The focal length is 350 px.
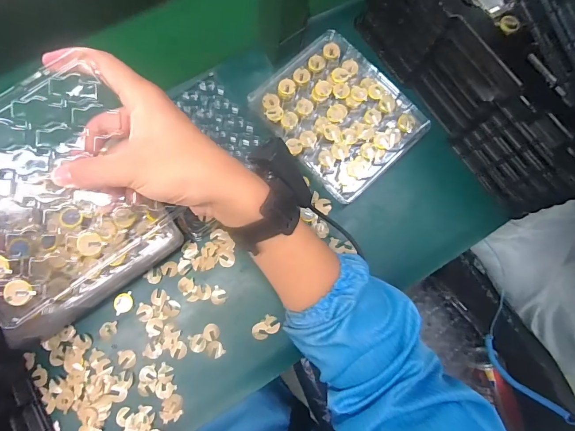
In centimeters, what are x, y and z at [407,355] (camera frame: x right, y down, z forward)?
(10.5, 12.5, 32.1)

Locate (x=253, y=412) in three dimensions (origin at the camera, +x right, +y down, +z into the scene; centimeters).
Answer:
(-5.0, 28.2, 49.5)

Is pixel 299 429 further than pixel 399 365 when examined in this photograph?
Yes

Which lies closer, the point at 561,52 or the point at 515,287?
the point at 561,52

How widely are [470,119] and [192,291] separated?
377 millimetres

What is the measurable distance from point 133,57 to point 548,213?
0.672m

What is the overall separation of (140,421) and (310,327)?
0.199m

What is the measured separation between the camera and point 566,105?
0.346 metres

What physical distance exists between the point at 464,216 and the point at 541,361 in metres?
0.282

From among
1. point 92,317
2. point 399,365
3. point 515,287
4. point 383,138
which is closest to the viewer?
point 399,365

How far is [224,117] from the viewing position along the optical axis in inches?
16.67

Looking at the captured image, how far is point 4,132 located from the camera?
240mm

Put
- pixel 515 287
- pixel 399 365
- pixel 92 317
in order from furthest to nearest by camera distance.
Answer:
pixel 515 287
pixel 92 317
pixel 399 365

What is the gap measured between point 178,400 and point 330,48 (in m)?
0.433

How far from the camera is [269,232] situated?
28.6cm

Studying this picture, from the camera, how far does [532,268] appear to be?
0.593 m

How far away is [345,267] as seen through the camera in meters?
0.321

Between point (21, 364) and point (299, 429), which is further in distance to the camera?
point (299, 429)

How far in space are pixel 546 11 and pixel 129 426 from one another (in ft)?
1.768

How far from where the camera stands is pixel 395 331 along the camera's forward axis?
1.045ft

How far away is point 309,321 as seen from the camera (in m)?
0.318

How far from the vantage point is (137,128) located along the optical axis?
0.807ft

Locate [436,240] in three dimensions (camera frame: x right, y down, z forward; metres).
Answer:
(0.176, 0.030, 0.434)
